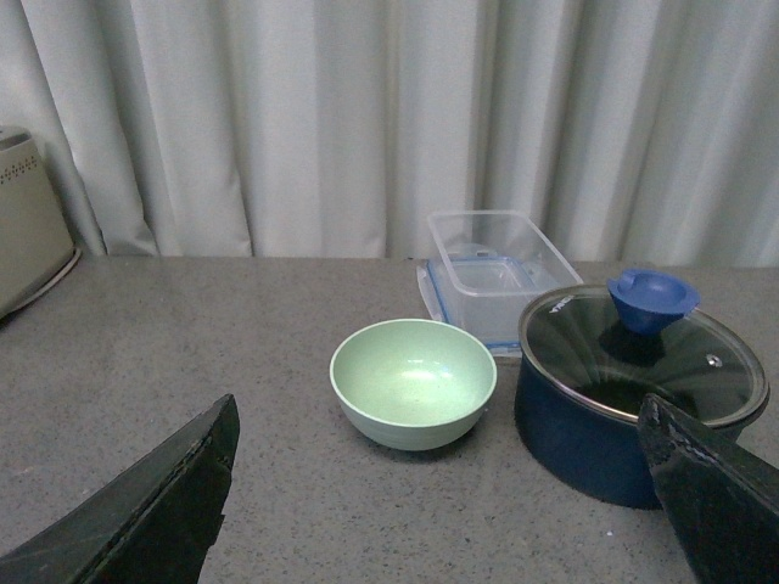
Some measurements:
**What forward advance puts the fingertips level with the green bowl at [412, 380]? Give it in inches. Answer in a sentence.**
Along the gripper's pointing direction, the green bowl lies ahead of the fingertips by 11.0 in.

